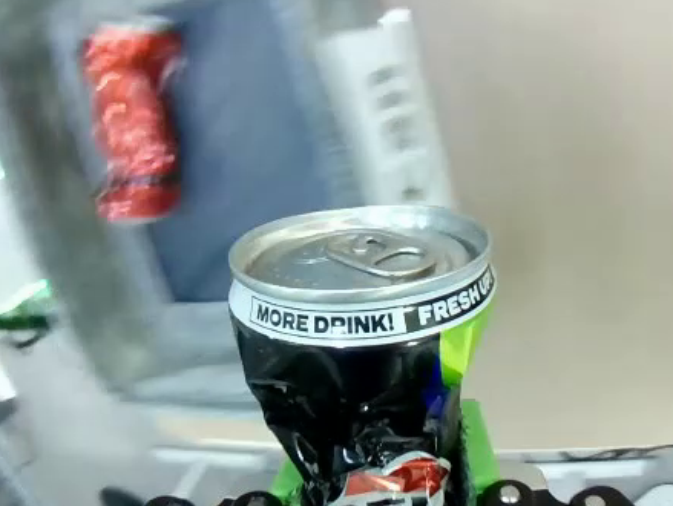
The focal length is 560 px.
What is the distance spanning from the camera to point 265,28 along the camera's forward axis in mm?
297

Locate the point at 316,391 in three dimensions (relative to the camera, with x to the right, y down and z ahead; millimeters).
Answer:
(-4, 26, 101)

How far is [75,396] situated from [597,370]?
213.6cm

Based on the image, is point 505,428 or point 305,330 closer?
point 305,330

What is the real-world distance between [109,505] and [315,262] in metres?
2.752

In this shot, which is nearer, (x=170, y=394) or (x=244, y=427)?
(x=170, y=394)

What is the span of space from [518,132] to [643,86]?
0.244 feet

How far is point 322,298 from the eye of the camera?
96mm

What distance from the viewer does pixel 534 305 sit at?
0.328m

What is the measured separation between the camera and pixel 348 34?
9.71 inches

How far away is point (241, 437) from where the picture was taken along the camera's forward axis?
460 millimetres

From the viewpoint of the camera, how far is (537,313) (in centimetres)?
32.9

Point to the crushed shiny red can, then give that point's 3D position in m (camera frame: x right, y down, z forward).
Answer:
[129, 117], at (-0.123, -0.081, 0.308)

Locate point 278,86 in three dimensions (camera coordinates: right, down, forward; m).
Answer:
(-0.034, -0.096, 0.310)

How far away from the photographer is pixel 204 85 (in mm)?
323

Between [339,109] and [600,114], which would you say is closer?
[339,109]

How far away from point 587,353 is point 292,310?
292 millimetres

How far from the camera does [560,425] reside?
0.358 metres
